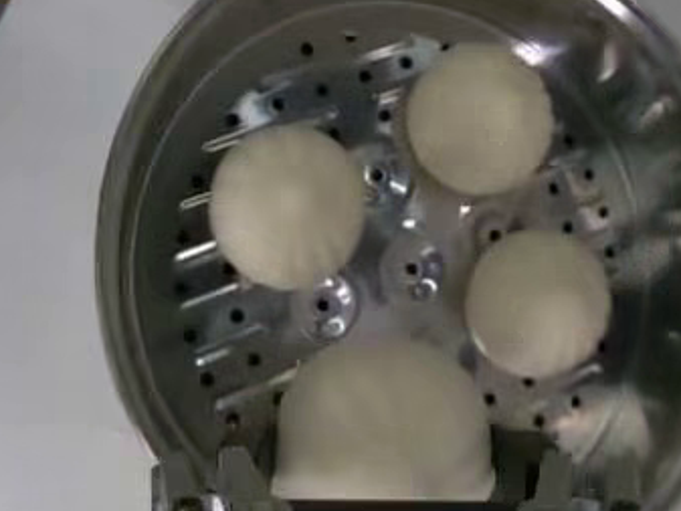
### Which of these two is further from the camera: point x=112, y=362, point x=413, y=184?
point x=413, y=184

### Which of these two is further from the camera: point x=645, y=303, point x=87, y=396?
point x=87, y=396

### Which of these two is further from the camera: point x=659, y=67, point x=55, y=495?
point x=55, y=495

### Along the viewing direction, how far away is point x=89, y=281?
45.8 cm

